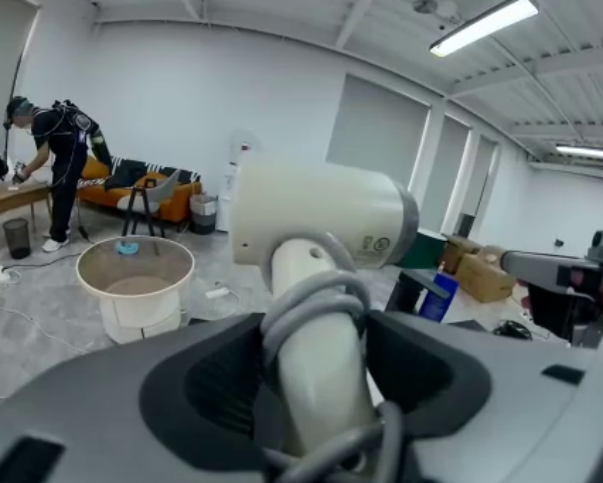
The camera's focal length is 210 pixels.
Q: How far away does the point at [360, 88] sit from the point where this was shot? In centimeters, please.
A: 228.6 centimeters
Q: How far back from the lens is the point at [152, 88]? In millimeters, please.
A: 1877 millimeters
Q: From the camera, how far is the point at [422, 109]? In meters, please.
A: 2.481 meters
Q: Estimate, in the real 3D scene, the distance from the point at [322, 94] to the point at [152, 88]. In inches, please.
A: 83.2 inches
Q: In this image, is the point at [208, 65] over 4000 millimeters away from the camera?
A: No
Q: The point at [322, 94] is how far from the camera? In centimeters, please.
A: 222.1 centimeters
